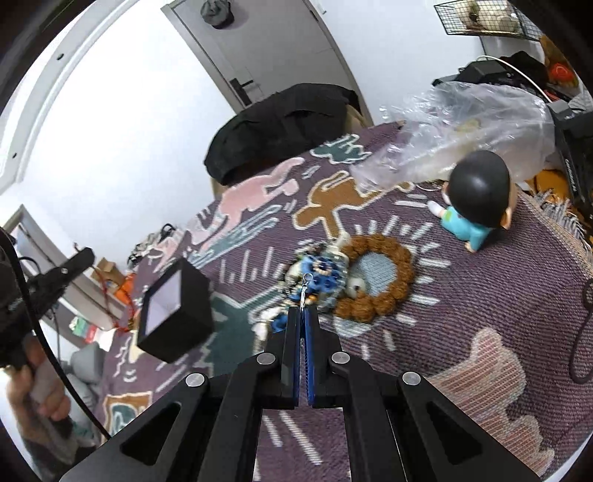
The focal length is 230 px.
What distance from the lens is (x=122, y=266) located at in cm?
198.9

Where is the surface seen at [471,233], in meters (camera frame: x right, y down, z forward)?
(0.149, -0.020, 0.159)

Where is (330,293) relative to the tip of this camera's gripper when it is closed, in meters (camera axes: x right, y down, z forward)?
(0.025, -0.004, 0.064)

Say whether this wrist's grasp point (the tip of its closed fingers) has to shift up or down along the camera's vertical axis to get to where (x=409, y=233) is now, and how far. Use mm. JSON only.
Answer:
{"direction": "up", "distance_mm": 59}

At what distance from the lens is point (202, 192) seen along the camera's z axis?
5.578 ft

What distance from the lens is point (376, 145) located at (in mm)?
377

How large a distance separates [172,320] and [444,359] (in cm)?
27.1

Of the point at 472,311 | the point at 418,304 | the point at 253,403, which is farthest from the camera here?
the point at 418,304

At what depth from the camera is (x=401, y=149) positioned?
10.75 inches

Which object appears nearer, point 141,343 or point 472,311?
point 472,311

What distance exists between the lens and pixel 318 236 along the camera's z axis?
289mm

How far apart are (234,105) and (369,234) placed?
1569mm

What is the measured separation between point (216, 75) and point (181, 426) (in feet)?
5.767

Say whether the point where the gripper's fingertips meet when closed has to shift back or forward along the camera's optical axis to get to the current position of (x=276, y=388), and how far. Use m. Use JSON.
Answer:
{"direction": "back", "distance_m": 0.060}

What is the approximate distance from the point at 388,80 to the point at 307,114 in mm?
829

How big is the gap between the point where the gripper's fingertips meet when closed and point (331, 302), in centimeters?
6.6

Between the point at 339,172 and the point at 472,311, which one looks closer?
the point at 472,311

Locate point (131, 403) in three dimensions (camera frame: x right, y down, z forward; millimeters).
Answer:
(-276, 241, 235)

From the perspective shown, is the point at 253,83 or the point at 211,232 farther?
the point at 253,83

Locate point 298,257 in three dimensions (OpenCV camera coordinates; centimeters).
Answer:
(-0.2, 0.3, 27.4)

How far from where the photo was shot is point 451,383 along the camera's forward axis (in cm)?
11.2

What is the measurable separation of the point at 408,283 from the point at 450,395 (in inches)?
4.13

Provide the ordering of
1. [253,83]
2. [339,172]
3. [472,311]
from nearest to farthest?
[472,311] → [339,172] → [253,83]

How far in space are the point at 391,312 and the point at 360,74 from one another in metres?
1.630

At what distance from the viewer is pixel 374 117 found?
141.3 centimetres

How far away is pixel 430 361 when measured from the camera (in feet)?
0.434

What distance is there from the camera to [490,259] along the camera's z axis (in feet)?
0.497
